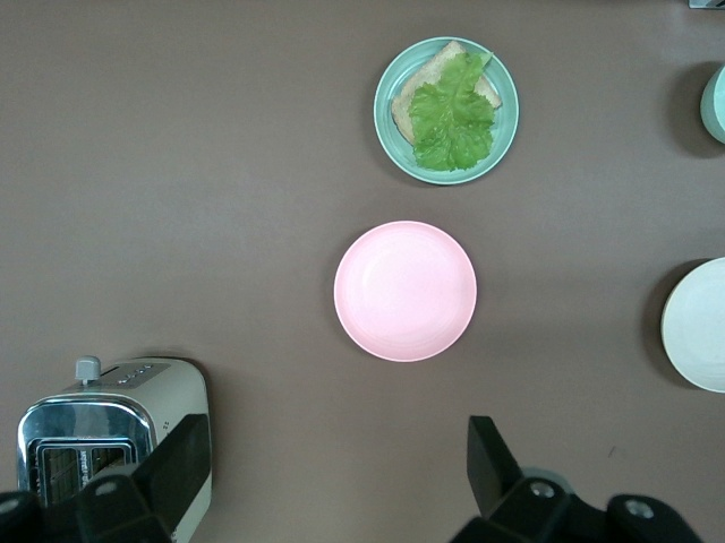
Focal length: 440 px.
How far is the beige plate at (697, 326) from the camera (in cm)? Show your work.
Actual size ≈ 16.4 cm
Edge pixels: (692, 270), (692, 384)
Apparent size = 384 - 270 = 114 px
Distance from the camera = focal length * actual size / apparent size = 440 * 16.4 / 114 = 63.3 cm
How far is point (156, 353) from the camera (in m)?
0.643
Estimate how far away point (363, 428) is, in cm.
65.5
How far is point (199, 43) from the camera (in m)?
0.611
